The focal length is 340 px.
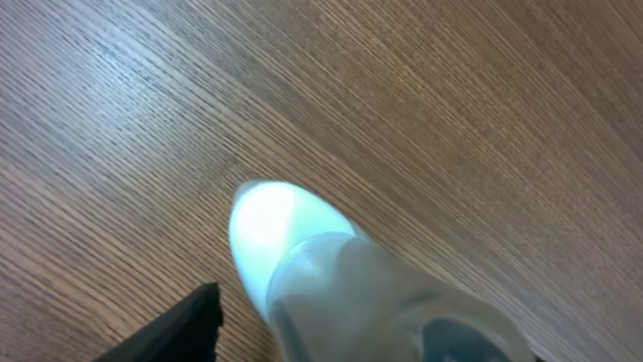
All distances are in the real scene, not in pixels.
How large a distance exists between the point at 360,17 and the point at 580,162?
0.180 m

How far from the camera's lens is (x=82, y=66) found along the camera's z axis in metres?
0.156

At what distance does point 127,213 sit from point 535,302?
0.808ft

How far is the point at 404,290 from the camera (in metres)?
0.193

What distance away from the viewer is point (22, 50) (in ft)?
0.493

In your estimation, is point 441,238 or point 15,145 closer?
point 15,145

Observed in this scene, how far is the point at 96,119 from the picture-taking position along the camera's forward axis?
157 mm

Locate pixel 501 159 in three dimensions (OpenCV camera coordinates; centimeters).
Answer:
(11.5, -1.4, 21.3)

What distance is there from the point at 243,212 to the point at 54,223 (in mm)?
83

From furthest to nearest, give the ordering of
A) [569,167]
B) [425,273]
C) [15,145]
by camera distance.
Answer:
1. [569,167]
2. [425,273]
3. [15,145]

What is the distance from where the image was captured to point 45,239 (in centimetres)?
15.0

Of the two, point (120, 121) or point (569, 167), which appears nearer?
point (120, 121)

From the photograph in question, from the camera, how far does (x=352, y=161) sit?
18.8cm

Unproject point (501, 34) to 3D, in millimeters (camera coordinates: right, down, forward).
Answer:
(116, -94, 215)

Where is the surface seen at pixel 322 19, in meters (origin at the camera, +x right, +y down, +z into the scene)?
(0.001, -0.089, 0.185)

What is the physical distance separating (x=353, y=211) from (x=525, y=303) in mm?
133

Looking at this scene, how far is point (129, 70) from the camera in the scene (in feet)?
0.527

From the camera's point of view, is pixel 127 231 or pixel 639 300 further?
pixel 639 300

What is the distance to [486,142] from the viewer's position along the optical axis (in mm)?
211

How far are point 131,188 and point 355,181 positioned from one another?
0.112m

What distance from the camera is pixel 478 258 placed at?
20.7 centimetres

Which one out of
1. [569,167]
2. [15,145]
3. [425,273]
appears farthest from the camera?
[569,167]

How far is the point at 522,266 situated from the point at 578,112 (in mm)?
114
